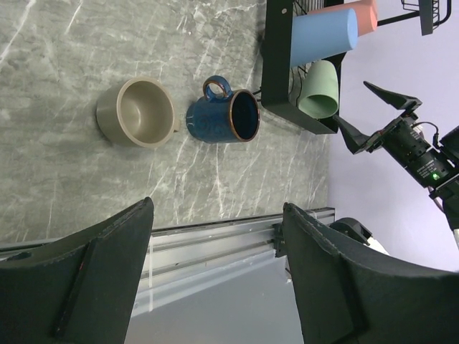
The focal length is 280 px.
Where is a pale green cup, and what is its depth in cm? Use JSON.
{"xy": [319, 98], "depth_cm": 59.3}
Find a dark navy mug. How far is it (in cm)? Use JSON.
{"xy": [226, 118], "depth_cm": 32.3}
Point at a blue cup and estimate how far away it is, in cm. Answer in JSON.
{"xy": [324, 35], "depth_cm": 43.6}
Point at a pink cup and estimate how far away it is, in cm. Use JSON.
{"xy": [368, 11], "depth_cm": 53.5}
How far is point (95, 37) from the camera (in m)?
0.274
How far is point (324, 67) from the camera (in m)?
0.568
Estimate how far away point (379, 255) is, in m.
0.081
